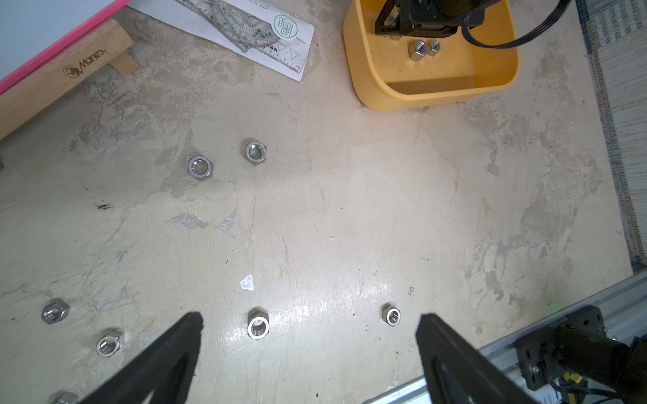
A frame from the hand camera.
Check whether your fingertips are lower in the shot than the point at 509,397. no
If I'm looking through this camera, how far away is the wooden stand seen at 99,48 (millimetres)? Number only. 193
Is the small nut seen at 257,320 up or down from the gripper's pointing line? down
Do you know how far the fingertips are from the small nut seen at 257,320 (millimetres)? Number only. 191
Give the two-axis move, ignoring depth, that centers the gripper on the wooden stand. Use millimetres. 183 left; 107 up
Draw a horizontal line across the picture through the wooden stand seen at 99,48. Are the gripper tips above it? no
